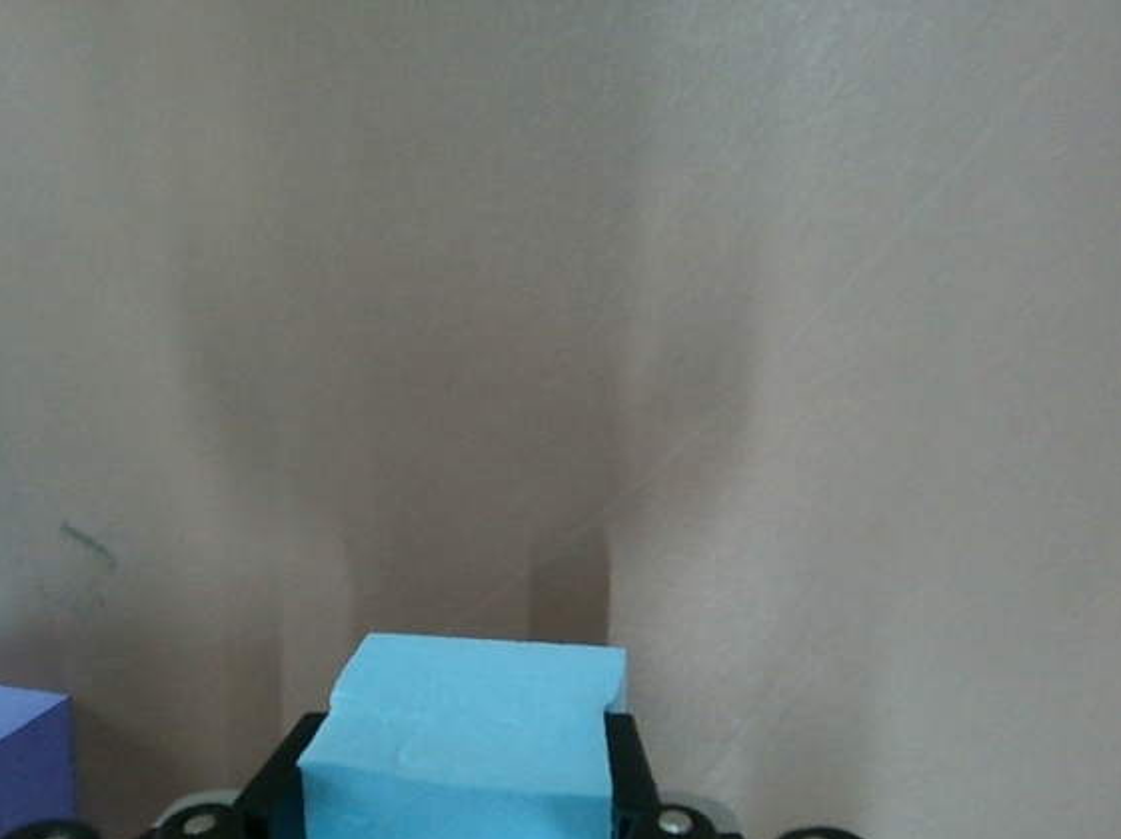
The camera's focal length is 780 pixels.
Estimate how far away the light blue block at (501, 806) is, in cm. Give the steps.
True size ≈ 5.2 cm
Opposite edges: (306, 792), (611, 814)
Size in pixels = √((611 − 306)² + (814 − 792)²) = 306 px
Depth = focal length × true size / size in pixels = 780 × 5.2 / 306 = 13.3 cm
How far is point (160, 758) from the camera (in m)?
0.235
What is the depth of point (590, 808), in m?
0.124
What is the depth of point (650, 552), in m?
0.201
